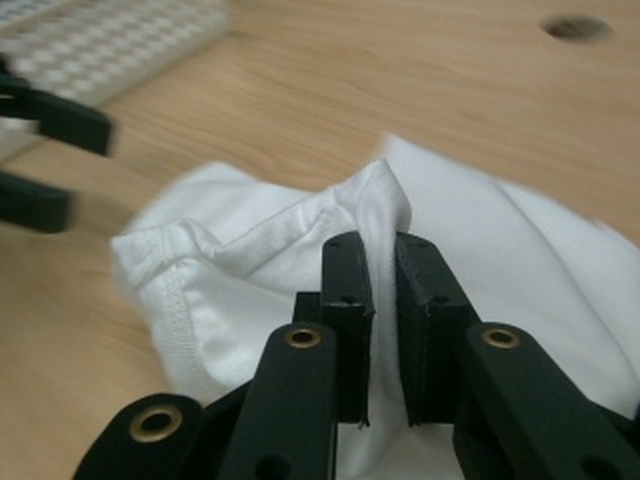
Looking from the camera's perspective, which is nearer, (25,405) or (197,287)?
(197,287)

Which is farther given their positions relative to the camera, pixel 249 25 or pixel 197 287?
pixel 249 25

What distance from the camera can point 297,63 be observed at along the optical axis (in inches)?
14.95

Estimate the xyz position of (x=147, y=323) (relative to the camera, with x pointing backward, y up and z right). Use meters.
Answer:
(-0.211, -0.040, -0.082)

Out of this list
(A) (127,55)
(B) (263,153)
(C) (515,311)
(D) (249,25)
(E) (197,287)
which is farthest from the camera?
(D) (249,25)

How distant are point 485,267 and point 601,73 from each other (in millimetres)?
215

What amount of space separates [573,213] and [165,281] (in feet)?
0.61

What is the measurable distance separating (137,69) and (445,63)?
263mm

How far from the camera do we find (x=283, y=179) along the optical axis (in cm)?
27.0

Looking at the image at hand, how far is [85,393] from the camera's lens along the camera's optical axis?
191mm

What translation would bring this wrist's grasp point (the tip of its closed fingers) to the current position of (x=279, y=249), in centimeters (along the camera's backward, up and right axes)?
(-4.6, 0.3, -2.8)

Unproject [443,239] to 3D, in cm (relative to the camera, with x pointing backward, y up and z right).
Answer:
(-20.3, 0.0, 5.8)

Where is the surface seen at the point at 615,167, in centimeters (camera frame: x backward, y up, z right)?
(-23.4, 4.1, 16.5)

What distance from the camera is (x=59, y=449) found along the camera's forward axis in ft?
0.57

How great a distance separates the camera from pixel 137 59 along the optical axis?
1.250 ft

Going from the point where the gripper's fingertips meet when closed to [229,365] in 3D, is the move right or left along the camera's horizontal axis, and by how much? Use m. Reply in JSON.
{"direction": "left", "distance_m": 0.045}

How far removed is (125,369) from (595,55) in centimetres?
37.5

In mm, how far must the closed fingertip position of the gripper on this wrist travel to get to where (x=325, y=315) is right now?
41

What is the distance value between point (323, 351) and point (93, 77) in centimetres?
37.7

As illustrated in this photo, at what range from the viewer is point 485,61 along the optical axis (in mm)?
334

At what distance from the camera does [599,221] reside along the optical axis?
0.21 m

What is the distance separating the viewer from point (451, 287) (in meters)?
0.08

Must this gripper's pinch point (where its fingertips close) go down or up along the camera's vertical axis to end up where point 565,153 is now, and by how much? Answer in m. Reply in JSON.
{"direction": "up", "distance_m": 0.058}

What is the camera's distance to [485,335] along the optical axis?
2.66 inches

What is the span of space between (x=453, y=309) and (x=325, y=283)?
2.3cm

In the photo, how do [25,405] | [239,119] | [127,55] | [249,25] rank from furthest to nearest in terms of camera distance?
1. [249,25]
2. [127,55]
3. [239,119]
4. [25,405]

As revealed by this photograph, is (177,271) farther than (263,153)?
No
